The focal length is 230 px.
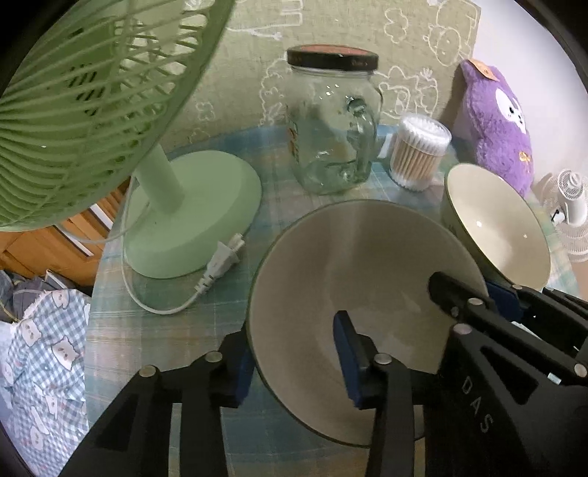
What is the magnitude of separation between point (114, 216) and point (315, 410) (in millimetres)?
420

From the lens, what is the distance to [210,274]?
0.551ft

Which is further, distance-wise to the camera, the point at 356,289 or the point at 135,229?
the point at 135,229

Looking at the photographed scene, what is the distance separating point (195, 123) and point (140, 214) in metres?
0.152

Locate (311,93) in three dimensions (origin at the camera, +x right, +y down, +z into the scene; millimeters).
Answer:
(10, -117, 132)

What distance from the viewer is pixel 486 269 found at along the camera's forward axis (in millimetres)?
105

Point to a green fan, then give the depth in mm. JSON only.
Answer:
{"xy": [191, 216], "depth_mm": 190}

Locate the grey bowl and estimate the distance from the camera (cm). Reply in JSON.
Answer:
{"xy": [352, 279], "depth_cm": 15.0}

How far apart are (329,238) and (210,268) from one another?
9.7 cm

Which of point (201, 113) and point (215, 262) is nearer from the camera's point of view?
point (215, 262)

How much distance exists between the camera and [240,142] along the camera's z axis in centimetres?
27.0

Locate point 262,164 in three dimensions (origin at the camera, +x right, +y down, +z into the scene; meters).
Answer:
(-0.040, -0.109, 0.252)

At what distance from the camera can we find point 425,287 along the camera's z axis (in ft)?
0.431

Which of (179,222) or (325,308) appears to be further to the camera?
(179,222)

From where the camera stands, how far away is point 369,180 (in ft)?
0.769

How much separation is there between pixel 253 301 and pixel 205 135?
28.2cm

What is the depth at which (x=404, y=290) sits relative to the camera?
0.142m

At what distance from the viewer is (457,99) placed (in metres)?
0.230

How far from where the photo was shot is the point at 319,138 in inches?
6.26
